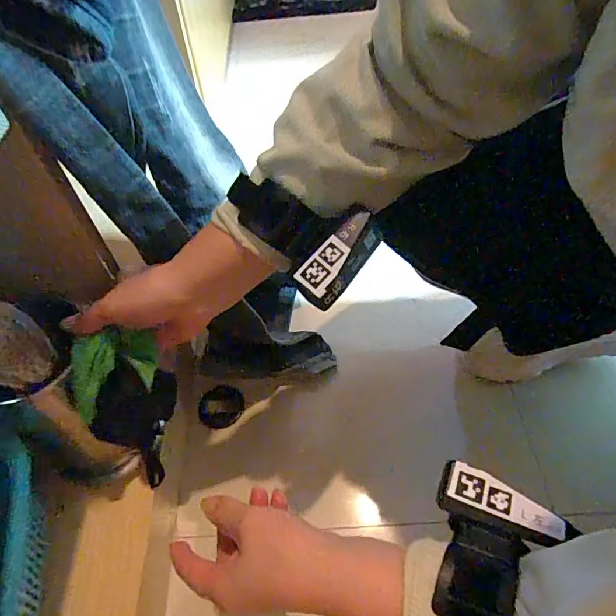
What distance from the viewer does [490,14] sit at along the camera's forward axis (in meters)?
0.197

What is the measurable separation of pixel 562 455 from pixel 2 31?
0.626 m

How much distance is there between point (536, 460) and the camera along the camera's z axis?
1.705ft

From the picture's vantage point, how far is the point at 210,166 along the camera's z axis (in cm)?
46.2

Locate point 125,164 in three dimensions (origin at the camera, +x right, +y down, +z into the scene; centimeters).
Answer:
(-12.3, -9.7, 29.7)

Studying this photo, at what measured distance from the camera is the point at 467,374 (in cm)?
59.1

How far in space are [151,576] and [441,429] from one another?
0.367 metres

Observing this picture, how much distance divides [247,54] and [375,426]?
113.4 cm

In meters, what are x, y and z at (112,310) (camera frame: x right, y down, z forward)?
(-0.145, 0.002, 0.326)

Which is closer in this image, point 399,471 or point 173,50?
point 173,50

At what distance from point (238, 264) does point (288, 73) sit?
46.97 inches

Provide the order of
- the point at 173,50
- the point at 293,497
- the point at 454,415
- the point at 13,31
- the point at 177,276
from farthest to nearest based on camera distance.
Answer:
the point at 454,415 → the point at 293,497 → the point at 173,50 → the point at 177,276 → the point at 13,31

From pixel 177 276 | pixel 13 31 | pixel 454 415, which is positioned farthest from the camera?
pixel 454 415

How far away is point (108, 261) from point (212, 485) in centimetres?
29.7

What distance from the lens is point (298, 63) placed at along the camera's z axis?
1.275m

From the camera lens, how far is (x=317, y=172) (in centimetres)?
26.9

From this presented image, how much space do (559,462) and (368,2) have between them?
1.633 m

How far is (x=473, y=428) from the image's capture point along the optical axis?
0.555m

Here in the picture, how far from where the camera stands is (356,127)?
26.1cm

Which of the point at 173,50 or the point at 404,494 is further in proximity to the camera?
the point at 404,494

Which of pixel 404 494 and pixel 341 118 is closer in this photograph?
pixel 341 118

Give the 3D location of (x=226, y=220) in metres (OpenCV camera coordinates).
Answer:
(-0.057, -0.061, 0.306)

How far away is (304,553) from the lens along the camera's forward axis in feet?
0.854
